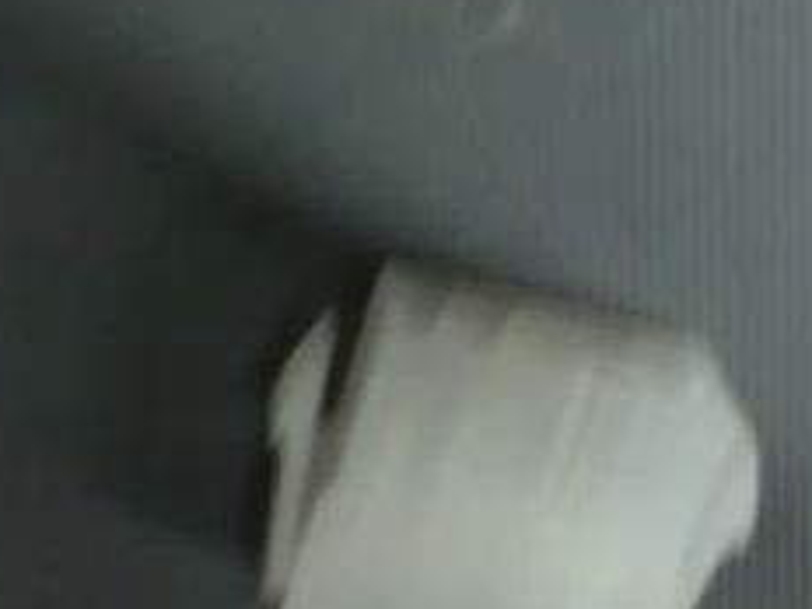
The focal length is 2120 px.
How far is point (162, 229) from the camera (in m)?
0.14
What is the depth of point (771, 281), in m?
0.14
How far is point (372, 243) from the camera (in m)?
0.14
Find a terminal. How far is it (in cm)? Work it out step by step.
Location: (491, 498)
Endpoints: (268, 459), (730, 558)
Apparent span = √((730 − 268)² + (558 − 459)²) = 472 px
True span ≈ 3.1 cm
Distance from the camera = focal length × true span / apparent span = 2120 × 3.1 / 472 = 13.9 cm
